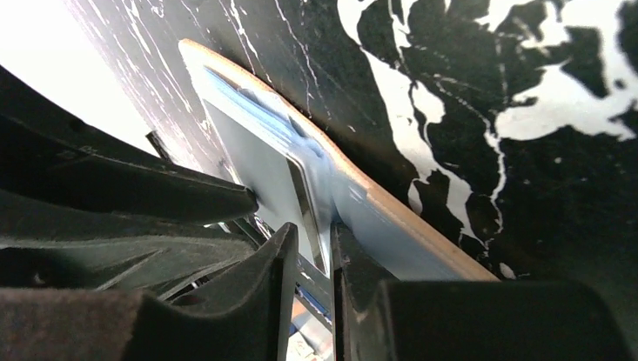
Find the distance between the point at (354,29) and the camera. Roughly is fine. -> It's 8 centimeters away.
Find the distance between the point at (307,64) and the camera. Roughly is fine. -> It's 10 centimeters away.
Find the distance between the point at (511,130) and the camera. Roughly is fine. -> It's 6 centimeters away.
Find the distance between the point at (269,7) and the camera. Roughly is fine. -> It's 10 centimeters away.
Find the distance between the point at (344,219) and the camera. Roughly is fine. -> It's 13 centimeters away.
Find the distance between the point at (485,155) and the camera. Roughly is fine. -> It's 7 centimeters away.
